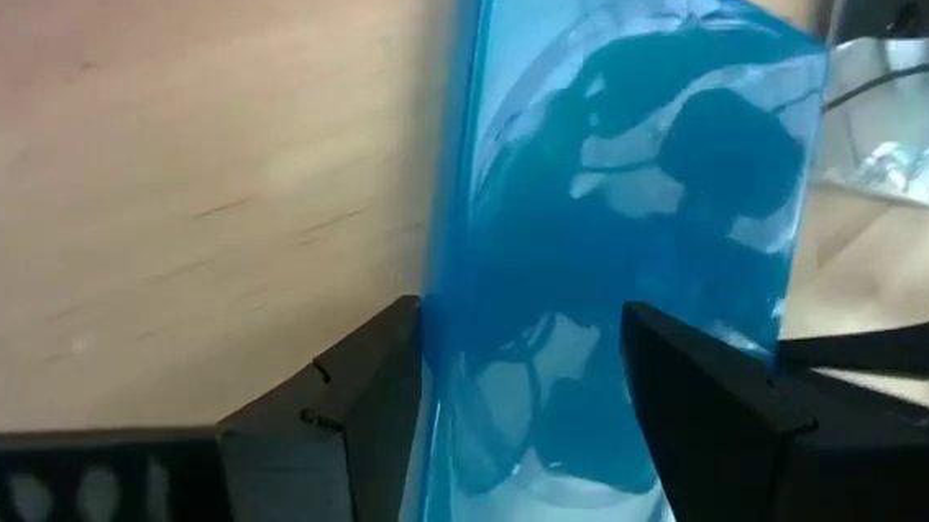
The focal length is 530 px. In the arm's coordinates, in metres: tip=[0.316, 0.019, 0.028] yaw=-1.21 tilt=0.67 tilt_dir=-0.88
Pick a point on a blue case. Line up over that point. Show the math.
Blue case: pixel (632, 120)
Where the gripper would land: (487, 307)
Offset right in the picture ~ 0.040 m
Offset up in the picture ~ 0.043 m
Picture right, in the arm's axes = (cos(yaw), sin(yaw)) = (cos(-1.21), sin(-1.21)) = (0.353, -0.936)
Picture up, in the arm's axes = (-sin(yaw), cos(yaw)) = (0.936, 0.353)
Move = offset right * picture right + offset up * picture up = 0.040 * (0.353, -0.936) + 0.043 * (0.936, 0.353) = (0.054, -0.022) m
Goal = tip + move = (0.316, 0.019) + (0.054, -0.022) = (0.370, -0.003) m
Distance to move = sqrt(0.054**2 + (-0.022)**2) = 0.058 m
Lined up already (within 0.02 m)? 0.058 >= 0.02, so no
